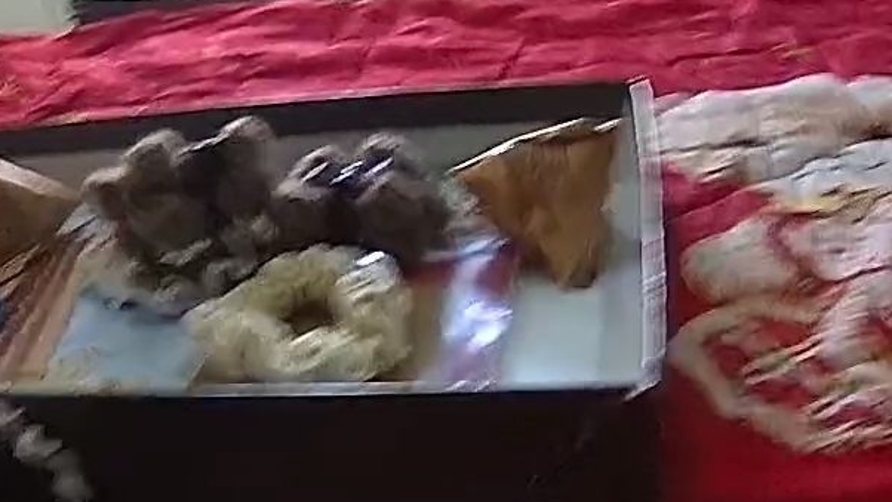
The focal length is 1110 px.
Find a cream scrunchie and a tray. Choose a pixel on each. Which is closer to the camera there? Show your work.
Cream scrunchie: at (249, 338), depth ~ 27.7 cm
Tray: at (537, 458), depth ~ 21.6 cm
Comparison: 21.6 < 27.7
Answer: tray
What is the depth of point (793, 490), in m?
0.233
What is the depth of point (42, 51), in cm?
71.6
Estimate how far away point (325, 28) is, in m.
0.664
